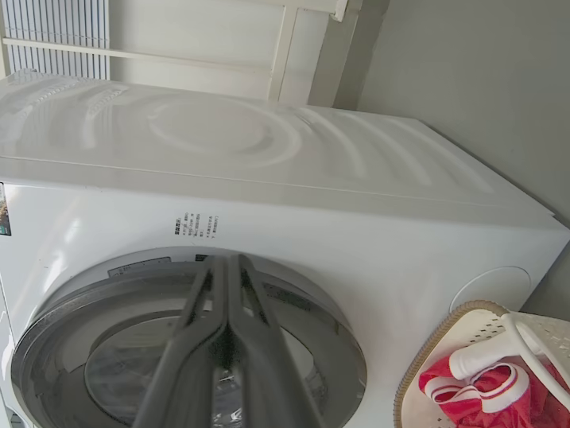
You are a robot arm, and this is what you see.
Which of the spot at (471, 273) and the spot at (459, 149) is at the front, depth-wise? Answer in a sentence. That's the spot at (471, 273).
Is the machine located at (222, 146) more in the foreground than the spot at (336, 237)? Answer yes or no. No
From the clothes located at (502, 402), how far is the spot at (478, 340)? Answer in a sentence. I get 7.6 centimetres.
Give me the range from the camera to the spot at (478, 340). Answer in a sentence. The depth is 53.8 centimetres.
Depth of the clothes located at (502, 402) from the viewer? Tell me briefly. Depth: 48.2 centimetres.
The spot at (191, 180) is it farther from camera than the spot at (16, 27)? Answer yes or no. No
